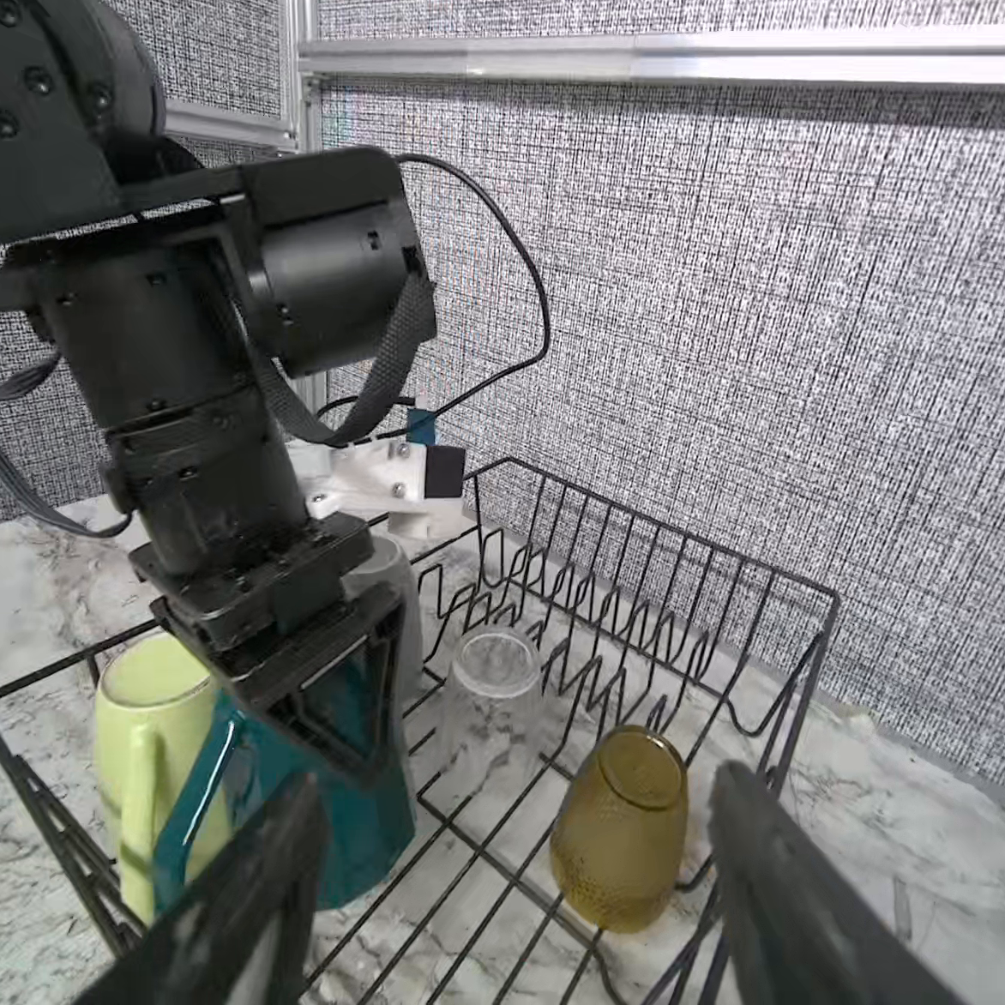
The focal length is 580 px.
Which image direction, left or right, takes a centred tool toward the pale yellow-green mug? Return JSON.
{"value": "left"}
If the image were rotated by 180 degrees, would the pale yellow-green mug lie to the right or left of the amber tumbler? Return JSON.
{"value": "right"}
